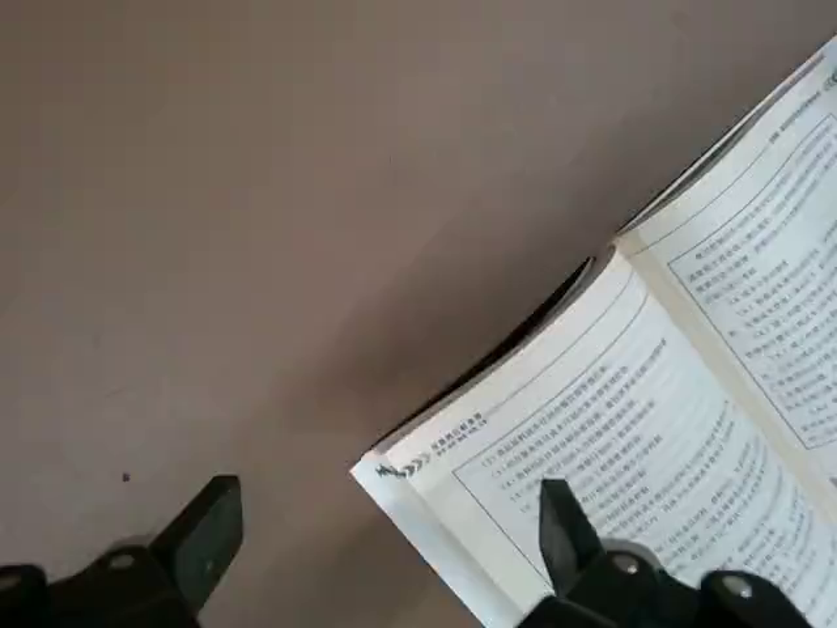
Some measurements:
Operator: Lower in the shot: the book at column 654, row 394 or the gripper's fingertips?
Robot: the gripper's fingertips
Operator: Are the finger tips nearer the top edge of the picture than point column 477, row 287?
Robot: no
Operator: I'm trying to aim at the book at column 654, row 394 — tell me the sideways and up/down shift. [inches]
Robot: right by 4.2 and up by 0.5
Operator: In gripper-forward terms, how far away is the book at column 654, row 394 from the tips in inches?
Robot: 2.4
